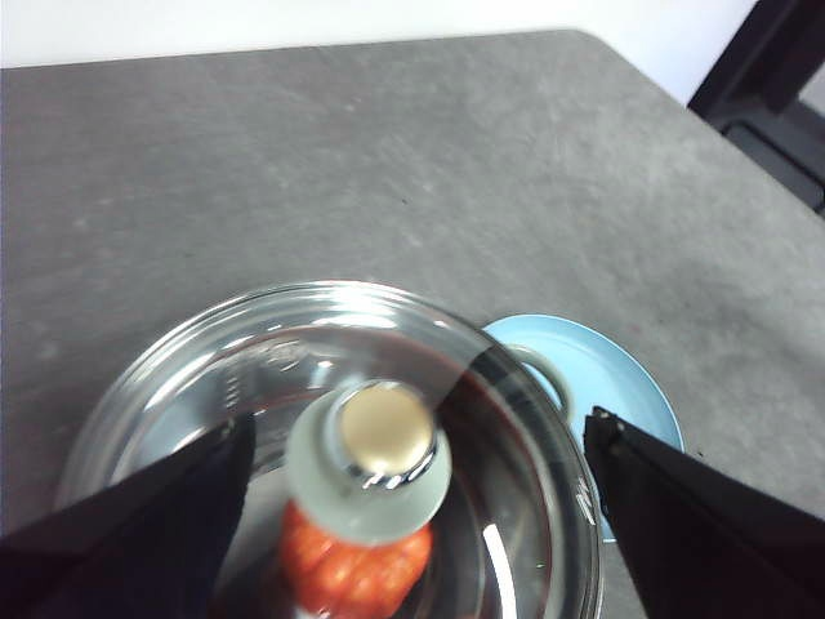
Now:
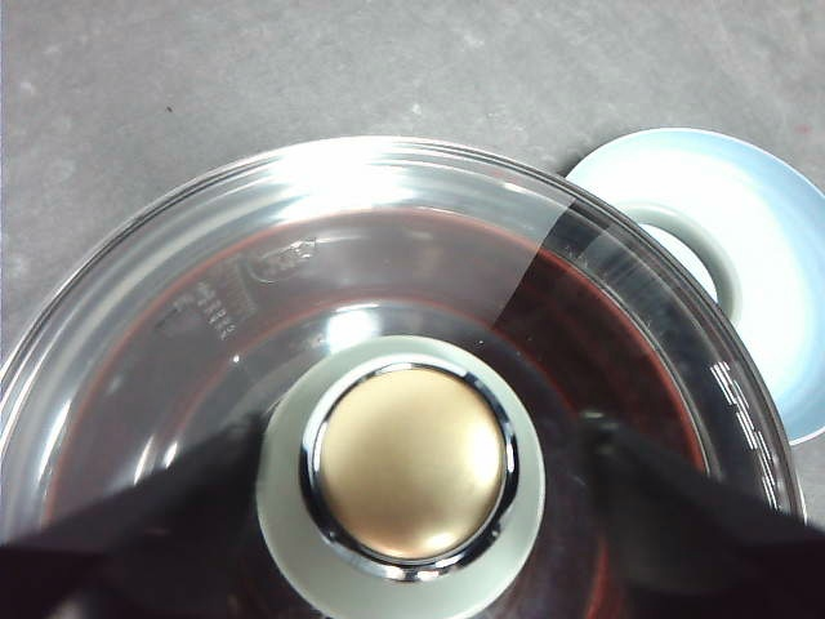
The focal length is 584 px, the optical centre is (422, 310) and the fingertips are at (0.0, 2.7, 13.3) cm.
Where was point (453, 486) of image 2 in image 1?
[405, 443]
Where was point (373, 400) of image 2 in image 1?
[368, 399]
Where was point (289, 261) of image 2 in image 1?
[290, 356]
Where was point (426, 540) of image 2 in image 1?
[389, 465]
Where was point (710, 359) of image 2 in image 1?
[558, 450]
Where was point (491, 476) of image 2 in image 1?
[424, 443]
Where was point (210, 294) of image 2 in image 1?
[233, 370]
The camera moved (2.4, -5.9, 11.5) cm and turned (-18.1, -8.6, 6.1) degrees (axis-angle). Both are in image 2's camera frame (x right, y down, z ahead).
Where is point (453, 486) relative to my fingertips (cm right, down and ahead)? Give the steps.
Same point in image 1: (405, 443)
Lens distortion: small
Without the rotation = (405, 443) rotated by (18.1, 8.6, -6.1) degrees = (497, 253)
Disparity in y = 253 - 486 = -233 px
Pixels from centre = 253 - 310 = -57 px
Depth = (focal length * move down - pixels from centre * move ahead) / disparity = (584 * (-5.9) - (-57) * 11.5) / (-233) = (-3445.6 - (-655.5)) / (-233) = -2790.1 / (-233) = 12.0 cm
Right of the camera = (x - centre x) * depth / focal length = (453 - 422) * 12.0 / 584 = 0.6 cm
Down from the camera = (y - centre y) * depth / focal length = (486 - 310) * 12.0 / 584 = 3.6 cm
From the fingertips = (right, down, depth) - fingertips = (0.6, 3.6, 12.0) - (0.0, 2.7, 13.3) = (0.6, 0.9, -1.3) cm
Between the fingers? yes
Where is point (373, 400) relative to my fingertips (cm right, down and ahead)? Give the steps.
Same point in image 1: (368, 399)
Lens distortion: small
Without the rotation = (368, 399) rotated by (18.1, 8.6, -6.1) degrees = (456, 213)
Disparity in y = 213 - 400 = -187 px
Pixels from centre = 213 - 310 = -97 px
Depth = (focal length * move down - pixels from centre * move ahead) / disparity = (584 * (-5.9) - (-97) * 11.5) / (-187) = (-3445.6 - (-1115.5)) / (-187) = -2330.1 / (-187) = 12.5 cm
Right of the camera = (x - centre x) * depth / focal length = (373 - 422) * 12.5 / 584 = -1.0 cm
Down from the camera = (y - centre y) * depth / focal length = (400 - 310) * 12.5 / 584 = 1.9 cm
From the fingertips = (right, down, depth) - fingertips = (-1.0, 1.9, 12.5) - (0.0, 2.7, 13.3) = (-1.0, -0.8, -0.8) cm
Between the fingers? yes
